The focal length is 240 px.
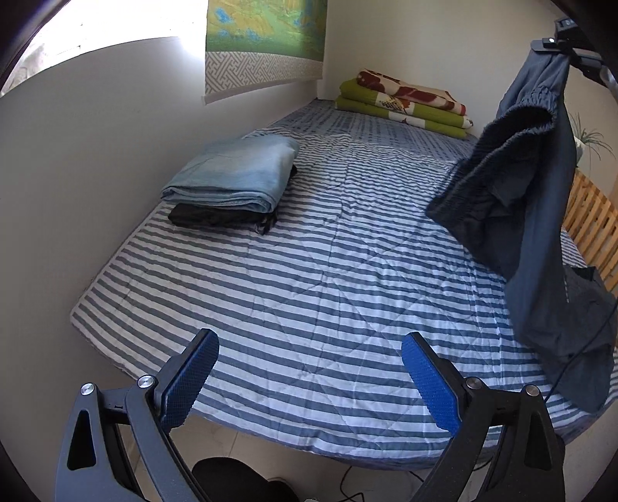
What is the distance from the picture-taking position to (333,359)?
254 millimetres

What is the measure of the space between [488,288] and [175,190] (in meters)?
0.611

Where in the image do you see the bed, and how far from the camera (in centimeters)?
(309, 270), 34.6 centimeters

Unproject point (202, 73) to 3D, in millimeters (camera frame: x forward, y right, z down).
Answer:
(418, -272, -479)

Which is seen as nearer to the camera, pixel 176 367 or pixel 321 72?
pixel 176 367

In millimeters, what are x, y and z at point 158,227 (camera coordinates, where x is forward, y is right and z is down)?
(412, -308, -68)

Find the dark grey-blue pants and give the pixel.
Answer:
[541,200]

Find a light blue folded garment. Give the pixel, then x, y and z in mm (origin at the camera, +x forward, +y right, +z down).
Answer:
(236, 173), at (400, -133, -159)

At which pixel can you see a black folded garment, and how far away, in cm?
(220, 218), 39.1 cm

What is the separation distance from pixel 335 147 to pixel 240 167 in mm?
432

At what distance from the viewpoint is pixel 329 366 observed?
0.813ft

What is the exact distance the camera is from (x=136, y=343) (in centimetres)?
24.3

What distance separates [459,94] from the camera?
120.7 centimetres

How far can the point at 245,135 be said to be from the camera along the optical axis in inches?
30.30

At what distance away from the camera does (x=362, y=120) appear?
1.095 meters

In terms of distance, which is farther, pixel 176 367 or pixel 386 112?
pixel 386 112

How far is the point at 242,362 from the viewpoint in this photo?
9.67 inches

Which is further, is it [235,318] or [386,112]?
[386,112]

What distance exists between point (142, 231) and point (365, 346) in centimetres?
46.4

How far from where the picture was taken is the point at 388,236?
411mm

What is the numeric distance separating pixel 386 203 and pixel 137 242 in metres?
0.534
